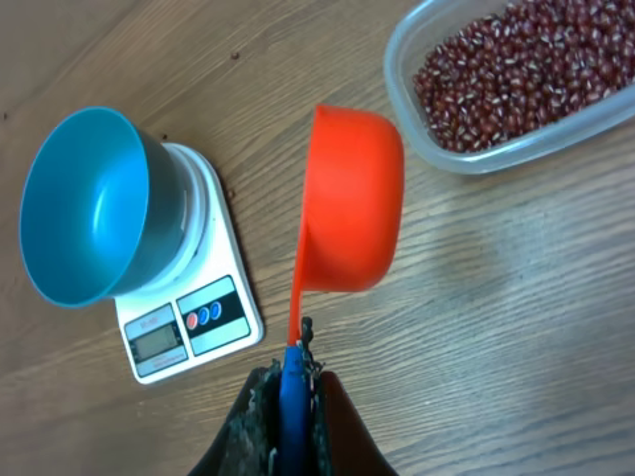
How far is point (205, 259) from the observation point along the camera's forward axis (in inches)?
15.03

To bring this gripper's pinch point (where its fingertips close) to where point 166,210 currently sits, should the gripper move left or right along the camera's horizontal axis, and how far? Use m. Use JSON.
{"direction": "left", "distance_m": 0.116}

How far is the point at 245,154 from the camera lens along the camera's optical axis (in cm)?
40.7

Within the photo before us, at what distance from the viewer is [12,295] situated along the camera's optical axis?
550 millimetres

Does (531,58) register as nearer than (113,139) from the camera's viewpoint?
Yes

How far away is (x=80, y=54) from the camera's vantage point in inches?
21.67

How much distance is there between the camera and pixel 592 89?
0.244m

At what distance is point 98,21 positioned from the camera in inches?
21.22

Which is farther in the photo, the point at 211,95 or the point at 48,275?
the point at 211,95

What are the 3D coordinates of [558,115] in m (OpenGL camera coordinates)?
(0.140, 0.071, -0.251)

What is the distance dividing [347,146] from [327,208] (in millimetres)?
19

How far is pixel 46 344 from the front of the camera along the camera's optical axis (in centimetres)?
50.5

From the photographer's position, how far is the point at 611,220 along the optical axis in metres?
0.270

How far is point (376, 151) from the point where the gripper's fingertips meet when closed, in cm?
6.6

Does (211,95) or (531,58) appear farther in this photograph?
(211,95)

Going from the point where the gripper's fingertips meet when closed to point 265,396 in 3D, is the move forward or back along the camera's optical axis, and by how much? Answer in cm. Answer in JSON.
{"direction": "back", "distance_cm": 1.8}

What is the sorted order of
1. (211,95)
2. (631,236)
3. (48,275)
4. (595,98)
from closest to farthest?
1. (595,98)
2. (631,236)
3. (48,275)
4. (211,95)

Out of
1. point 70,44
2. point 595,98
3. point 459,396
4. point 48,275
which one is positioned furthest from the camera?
point 70,44

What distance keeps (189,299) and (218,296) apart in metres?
0.032

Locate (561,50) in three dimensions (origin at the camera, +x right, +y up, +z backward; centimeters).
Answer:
(14.4, 11.1, -25.5)

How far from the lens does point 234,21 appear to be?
0.435 m

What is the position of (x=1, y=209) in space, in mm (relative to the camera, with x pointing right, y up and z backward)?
(-444, 40, -589)

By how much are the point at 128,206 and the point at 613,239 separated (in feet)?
1.297

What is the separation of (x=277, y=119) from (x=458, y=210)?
18.5 cm

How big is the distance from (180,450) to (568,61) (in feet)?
1.418

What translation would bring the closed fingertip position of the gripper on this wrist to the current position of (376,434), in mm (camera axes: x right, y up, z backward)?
(46, -111, -223)

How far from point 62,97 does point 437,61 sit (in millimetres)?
502
